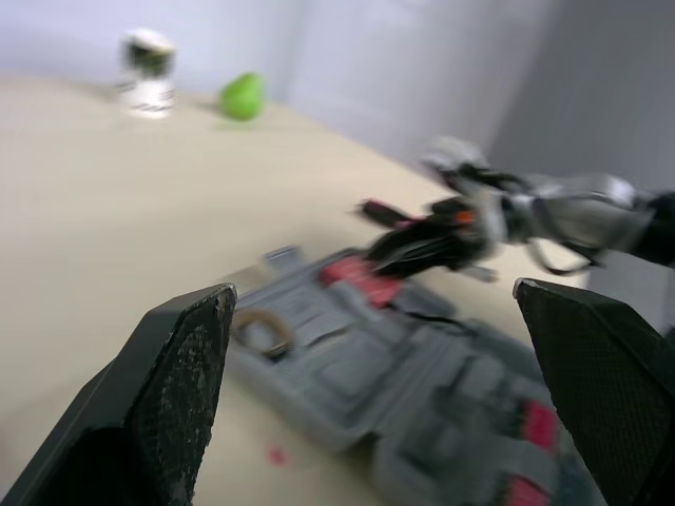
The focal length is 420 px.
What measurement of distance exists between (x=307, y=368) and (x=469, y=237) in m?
0.197

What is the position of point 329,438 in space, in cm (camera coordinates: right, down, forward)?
(-0.7, 9.6, 21.5)

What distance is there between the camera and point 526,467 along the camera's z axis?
219mm

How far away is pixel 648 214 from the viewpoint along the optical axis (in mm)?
353

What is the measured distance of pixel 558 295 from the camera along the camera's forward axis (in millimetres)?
86

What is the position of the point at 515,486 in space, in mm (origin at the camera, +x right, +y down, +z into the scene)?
(86, 117, 207)

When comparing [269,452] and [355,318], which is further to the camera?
[355,318]

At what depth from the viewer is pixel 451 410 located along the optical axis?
0.822 feet

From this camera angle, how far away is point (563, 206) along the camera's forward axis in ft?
1.210

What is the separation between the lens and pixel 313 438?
218 millimetres

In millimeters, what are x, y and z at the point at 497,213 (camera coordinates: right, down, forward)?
(133, -34, 357)

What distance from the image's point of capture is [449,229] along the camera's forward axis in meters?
0.372

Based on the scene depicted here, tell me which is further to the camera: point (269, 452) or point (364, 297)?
point (364, 297)

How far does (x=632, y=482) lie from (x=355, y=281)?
28.8 centimetres

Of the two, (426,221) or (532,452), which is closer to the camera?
(532,452)

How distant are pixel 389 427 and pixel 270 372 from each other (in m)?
0.072

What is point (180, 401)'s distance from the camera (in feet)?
0.224

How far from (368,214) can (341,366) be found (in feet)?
1.006

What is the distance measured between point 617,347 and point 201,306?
0.074 m

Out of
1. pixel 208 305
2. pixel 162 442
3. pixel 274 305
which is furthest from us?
pixel 274 305

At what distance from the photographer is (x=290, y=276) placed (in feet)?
1.072

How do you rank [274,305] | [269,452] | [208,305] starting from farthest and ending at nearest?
[274,305], [269,452], [208,305]

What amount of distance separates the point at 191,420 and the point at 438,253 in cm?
32.3
